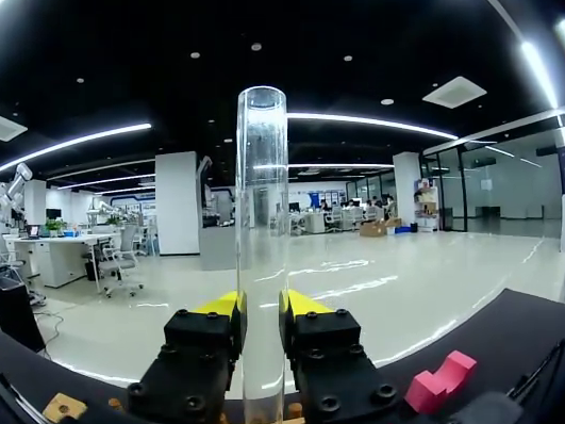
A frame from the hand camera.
How far is the surface at (425,329) away from the test tube at (263,208)?
(A) 199 centimetres (B) 375 centimetres
(A) 199 centimetres
Tell me which of the surface at (370,198) and the test tube at (263,208) is more distant from the lens.
(A) the test tube at (263,208) (B) the surface at (370,198)
(B) the surface at (370,198)
Find the depth of the surface at (243,202).
(A) 10 centimetres (B) 18 centimetres
(A) 10 centimetres
What depth does the camera see the surface at (393,112) at?
(A) 381 centimetres (B) 619 centimetres
(A) 381 centimetres
